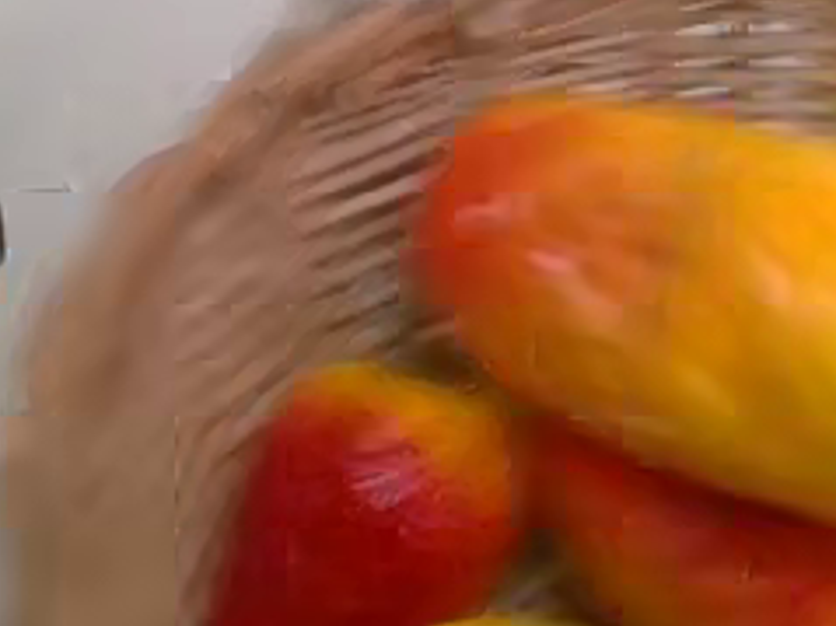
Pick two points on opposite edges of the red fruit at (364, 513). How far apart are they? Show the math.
Real span ≈ 5.5 cm
Endpoints: (207, 620), (502, 421)
Span in the image = √((502 - 207)² + (620 - 421)²) = 356 px
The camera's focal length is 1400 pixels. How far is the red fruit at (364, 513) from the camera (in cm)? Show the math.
Distance from the camera = focal length · real span / span in the image = 1400 · 5.5 / 356 = 21.6 cm
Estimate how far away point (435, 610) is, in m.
0.20
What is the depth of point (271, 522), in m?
0.21
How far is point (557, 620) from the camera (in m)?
0.23
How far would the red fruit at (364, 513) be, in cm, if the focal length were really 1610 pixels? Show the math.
Distance from the camera = focal length · real span / span in the image = 1610 · 5.5 / 356 = 24.9 cm
